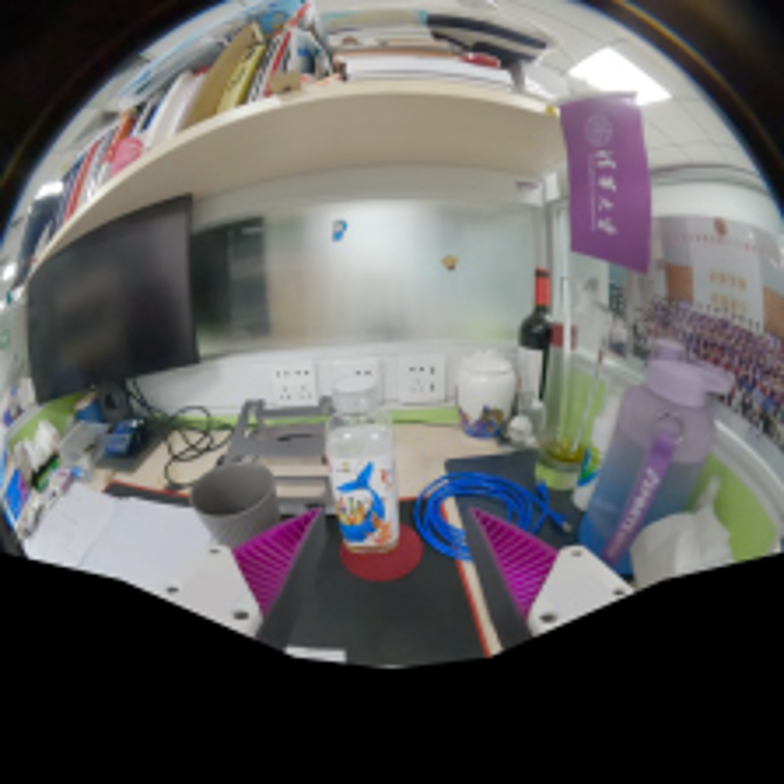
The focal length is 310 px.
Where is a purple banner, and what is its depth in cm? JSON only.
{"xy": [617, 204], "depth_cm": 17.7}
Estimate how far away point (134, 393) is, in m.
0.50
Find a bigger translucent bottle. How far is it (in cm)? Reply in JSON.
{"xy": [362, 446], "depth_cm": 23.6}
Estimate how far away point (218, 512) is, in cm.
24.8
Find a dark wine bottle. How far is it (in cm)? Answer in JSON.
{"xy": [533, 330], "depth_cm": 46.2}
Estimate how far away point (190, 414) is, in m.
0.55
